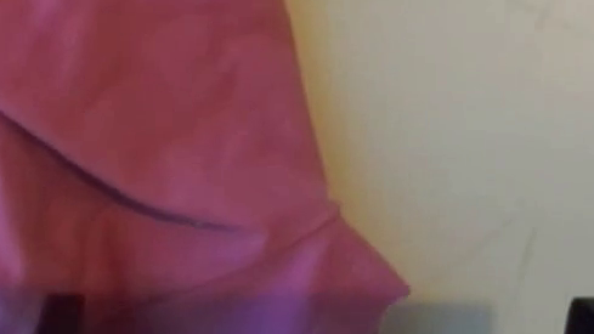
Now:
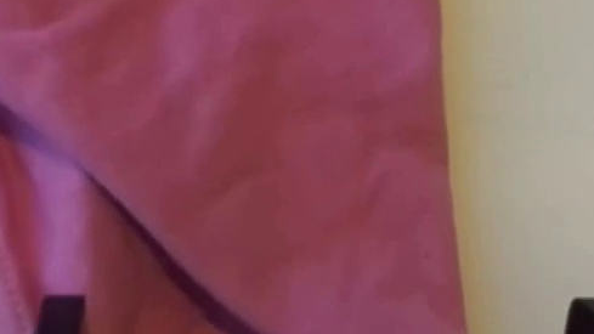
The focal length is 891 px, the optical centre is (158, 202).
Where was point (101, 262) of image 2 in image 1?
[9, 170]
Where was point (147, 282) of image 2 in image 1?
[49, 179]
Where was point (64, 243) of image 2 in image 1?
out of view
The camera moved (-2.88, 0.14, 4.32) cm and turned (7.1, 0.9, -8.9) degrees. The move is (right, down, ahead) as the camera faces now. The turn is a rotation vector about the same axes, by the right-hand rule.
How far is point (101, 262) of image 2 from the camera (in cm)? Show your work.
In image 1: (9, 170)
Lens distortion: small
Corrected for the turn = (9, 170) rotated by (-7.1, -0.9, 8.9) degrees = (-7, 256)
Parallax in x = -7 - 101 = -108 px
Pixels from centre = -7 - 158 = -165 px
Depth = (focal length * move right - pixels from centre * move ahead) / parallax = (891 * (-2.88) - (-165) * 4.32) / (-108) = (-2566.08 - (-712.8)) / (-108) = -1853.28 / (-108) = 17.2 cm
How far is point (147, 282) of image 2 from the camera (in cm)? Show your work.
In image 1: (49, 179)
Lens distortion: small
Corrected for the turn = (49, 179) rotated by (-7.1, -0.9, 8.9) degrees = (31, 271)
Parallax in x = 31 - 147 = -116 px
Pixels from centre = 31 - 158 = -127 px
Depth = (focal length * move right - pixels from centre * move ahead) / parallax = (891 * (-2.88) - (-127) * 4.32) / (-116) = (-2566.08 - (-548.64)) / (-116) = -2017.44 / (-116) = 17.4 cm
